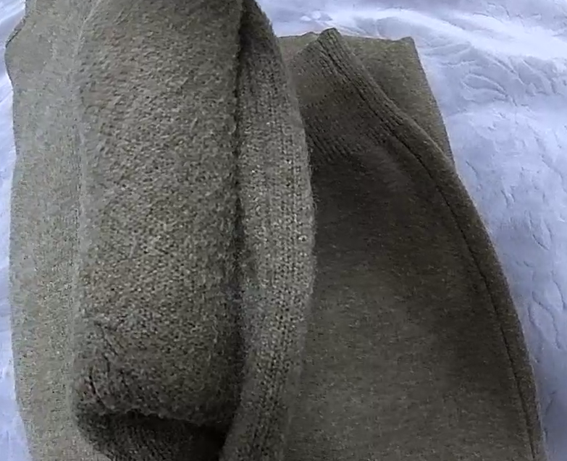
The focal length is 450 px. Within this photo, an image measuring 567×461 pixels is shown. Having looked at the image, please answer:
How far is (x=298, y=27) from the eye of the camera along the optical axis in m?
0.30

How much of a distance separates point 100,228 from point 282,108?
0.04m

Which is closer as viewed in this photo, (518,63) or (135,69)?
(135,69)

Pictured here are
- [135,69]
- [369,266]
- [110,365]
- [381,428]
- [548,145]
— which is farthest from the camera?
[548,145]

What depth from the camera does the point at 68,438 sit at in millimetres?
118

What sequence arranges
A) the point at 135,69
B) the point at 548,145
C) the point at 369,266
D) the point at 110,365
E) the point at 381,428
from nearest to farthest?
the point at 110,365 < the point at 135,69 < the point at 381,428 < the point at 369,266 < the point at 548,145

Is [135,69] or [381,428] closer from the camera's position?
[135,69]

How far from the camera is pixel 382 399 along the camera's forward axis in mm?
180

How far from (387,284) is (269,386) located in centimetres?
13.8

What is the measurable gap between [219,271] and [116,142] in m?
0.03

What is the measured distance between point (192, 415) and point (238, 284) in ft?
0.08

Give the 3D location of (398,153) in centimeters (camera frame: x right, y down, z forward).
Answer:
(5.8, -4.1, 22.1)

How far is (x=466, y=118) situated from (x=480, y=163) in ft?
0.11

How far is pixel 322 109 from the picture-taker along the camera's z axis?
9.05 inches

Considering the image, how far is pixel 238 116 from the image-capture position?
0.282 ft

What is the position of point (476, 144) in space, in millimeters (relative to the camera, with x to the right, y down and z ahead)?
(123, -60, 266)

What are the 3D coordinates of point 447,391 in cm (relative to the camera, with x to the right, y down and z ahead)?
(7.4, 6.7, 17.9)

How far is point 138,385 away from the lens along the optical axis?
0.07 m

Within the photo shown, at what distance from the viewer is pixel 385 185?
0.22 metres

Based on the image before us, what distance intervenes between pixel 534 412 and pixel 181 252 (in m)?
0.18

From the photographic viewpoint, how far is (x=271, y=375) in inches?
2.86

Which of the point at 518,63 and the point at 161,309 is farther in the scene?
the point at 518,63

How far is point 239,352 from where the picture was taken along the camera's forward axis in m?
0.07
